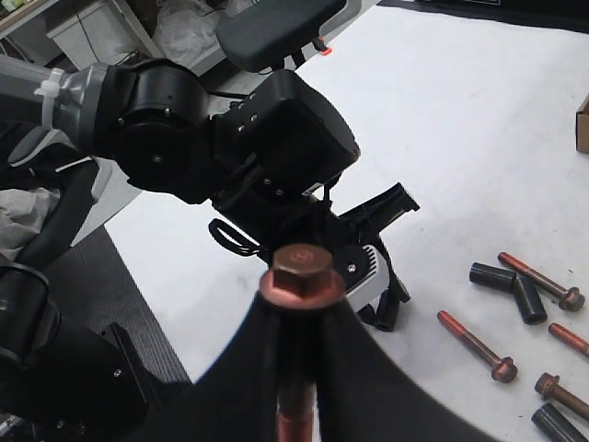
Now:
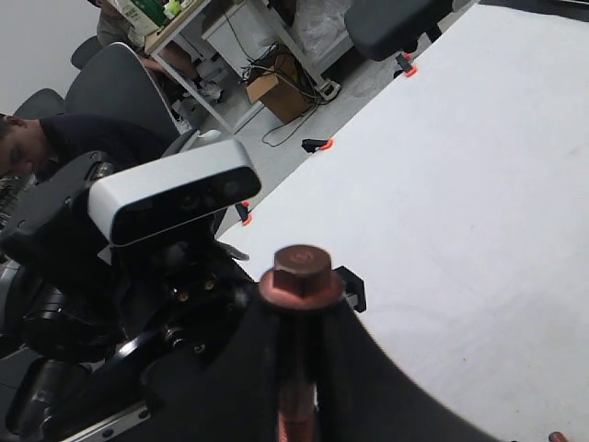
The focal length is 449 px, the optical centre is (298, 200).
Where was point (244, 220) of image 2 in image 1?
hidden
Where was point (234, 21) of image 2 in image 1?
[86, 24]
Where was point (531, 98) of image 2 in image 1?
[434, 65]
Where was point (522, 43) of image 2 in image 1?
[418, 32]
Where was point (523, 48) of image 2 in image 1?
[420, 35]
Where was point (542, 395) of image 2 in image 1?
[486, 237]
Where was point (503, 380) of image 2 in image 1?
[456, 235]
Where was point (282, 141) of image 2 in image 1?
hidden
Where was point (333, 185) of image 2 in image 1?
hidden
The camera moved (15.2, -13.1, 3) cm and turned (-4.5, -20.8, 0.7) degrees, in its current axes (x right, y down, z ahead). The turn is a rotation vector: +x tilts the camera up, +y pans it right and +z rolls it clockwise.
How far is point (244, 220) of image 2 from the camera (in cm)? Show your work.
Same point in image 1: hidden, so can't triangulate
Estimated depth ≈ 70.5 cm
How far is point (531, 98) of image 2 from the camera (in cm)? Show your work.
Same point in image 1: (434, 65)
Lens distortion: small
Corrected for the turn = (434, 65) rotated by (4.5, 20.8, -0.7) degrees = (651, -12)
Disparity in x = 651 − 531 = 120 px
Pixels from centre = 651 − 298 = 353 px
Depth = (focal length × move right − pixels from centre × move ahead) ÷ disparity = (449 × 15.2 − 353 × 3) ÷ 120 = (6824.8 − 1059) ÷ 120 = 5765.8 ÷ 120 = 48.0 cm
